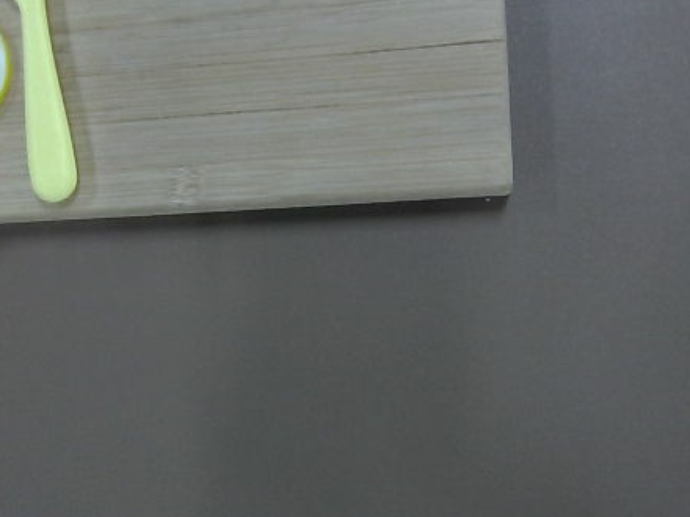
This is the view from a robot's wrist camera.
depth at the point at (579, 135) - 310 millimetres.
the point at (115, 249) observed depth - 350 millimetres.
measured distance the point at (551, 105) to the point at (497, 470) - 160 millimetres.
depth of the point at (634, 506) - 299 millimetres.
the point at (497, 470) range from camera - 311 millimetres.
